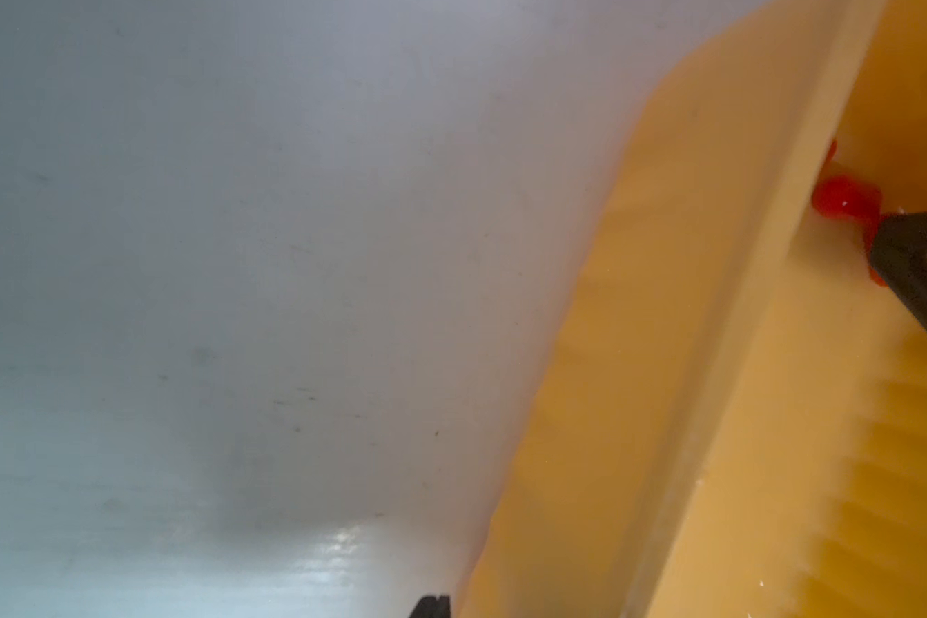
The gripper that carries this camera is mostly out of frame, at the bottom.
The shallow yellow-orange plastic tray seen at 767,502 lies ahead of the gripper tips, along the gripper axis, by 2.5 in.
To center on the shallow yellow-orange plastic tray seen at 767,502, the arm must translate right.
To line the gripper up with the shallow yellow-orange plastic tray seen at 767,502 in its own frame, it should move 3.5 in right and 1.2 in down.
